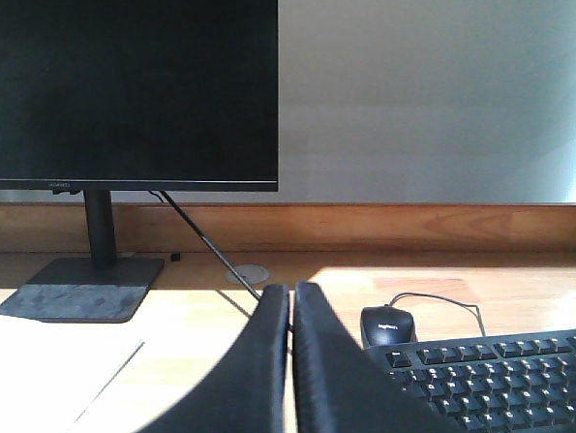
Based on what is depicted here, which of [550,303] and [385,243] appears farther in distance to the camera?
[385,243]

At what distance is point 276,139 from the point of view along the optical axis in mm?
573

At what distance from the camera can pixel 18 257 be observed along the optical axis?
0.780 m

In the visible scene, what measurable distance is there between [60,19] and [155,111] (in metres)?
0.142

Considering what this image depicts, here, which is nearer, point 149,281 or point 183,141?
point 183,141

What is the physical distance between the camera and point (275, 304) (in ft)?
0.362

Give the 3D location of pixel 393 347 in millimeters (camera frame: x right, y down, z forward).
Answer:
(109, 134, 499)

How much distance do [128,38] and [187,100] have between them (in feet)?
0.307

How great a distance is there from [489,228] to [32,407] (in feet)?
2.259

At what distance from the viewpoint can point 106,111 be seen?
0.566m

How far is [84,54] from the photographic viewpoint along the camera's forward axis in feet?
1.800

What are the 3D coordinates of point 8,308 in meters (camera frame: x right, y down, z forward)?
(-0.350, 0.115, 0.612)

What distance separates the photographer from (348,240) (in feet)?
2.638

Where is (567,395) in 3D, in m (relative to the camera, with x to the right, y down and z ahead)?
(0.252, 0.162, 0.439)

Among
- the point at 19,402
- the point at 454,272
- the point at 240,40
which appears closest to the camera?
the point at 19,402

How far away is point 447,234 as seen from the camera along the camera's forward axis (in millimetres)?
805

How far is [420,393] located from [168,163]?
0.374 m

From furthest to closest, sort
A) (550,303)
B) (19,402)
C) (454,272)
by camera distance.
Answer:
1. (454,272)
2. (550,303)
3. (19,402)

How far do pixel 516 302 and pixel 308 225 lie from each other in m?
0.324

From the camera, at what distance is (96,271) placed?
27.89 inches

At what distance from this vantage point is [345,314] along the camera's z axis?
2.040ft

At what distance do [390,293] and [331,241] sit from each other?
0.159 m

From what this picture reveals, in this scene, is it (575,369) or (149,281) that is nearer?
(575,369)
